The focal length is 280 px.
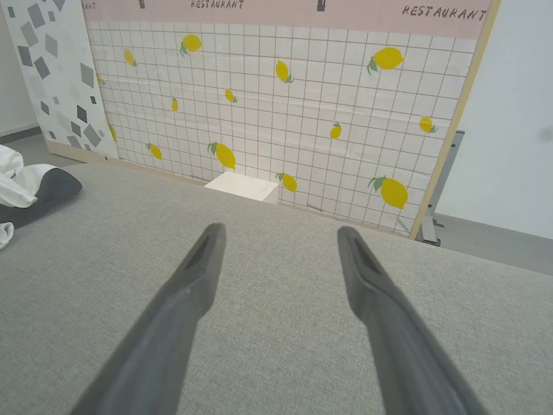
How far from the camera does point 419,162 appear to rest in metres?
0.734

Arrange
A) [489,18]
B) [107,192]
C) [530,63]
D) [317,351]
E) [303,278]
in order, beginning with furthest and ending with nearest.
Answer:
[530,63] → [489,18] → [107,192] → [303,278] → [317,351]

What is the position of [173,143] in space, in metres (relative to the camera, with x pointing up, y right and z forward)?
(0.239, -0.387, 1.041)

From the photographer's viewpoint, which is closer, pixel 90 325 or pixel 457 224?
pixel 90 325

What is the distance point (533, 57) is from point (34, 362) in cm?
105.9

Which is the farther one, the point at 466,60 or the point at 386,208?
the point at 386,208

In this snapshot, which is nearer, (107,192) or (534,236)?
(107,192)

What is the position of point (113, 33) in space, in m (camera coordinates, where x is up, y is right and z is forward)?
(0.586, -0.551, 0.916)

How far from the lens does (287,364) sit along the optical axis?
0.217 metres

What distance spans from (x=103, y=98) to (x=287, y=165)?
78.3cm

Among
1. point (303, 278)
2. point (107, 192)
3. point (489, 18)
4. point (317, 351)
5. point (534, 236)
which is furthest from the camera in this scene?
point (534, 236)

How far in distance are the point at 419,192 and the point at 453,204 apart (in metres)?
0.233

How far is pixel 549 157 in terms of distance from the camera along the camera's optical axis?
758 millimetres

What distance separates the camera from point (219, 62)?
32.40 inches

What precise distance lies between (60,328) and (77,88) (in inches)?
47.58

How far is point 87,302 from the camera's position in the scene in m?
0.252

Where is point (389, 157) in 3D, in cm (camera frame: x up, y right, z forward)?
(13.4, 29.8, 75.8)

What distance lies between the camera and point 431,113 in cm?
67.4

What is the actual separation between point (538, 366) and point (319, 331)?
18.6 cm

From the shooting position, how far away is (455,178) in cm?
87.5

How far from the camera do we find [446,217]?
94.4 cm

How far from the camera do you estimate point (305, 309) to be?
0.262 m

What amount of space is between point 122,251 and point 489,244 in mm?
1054
